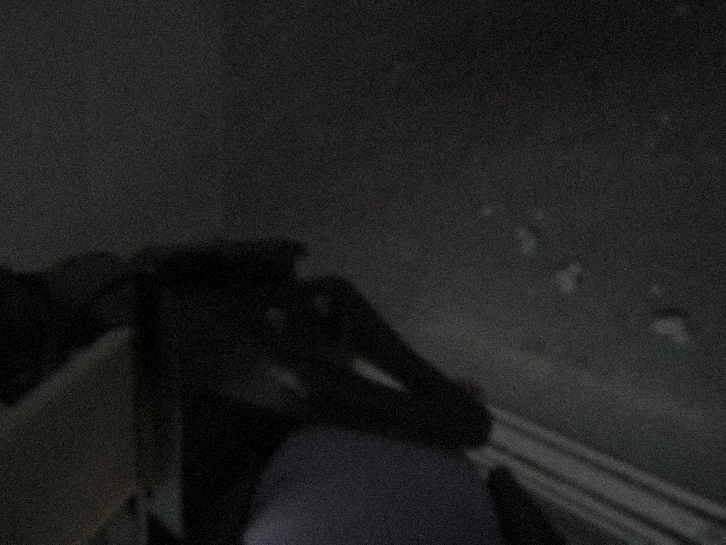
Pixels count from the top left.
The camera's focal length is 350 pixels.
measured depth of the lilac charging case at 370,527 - 7.5 centimeters
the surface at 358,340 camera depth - 12.1 centimeters
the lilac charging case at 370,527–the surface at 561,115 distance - 36.0 centimeters
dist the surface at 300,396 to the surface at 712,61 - 37.4 centimeters
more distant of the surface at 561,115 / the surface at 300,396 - The surface at 561,115
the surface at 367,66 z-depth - 44.3 centimeters
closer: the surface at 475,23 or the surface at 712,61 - The surface at 712,61
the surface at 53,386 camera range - 8.9 centimeters
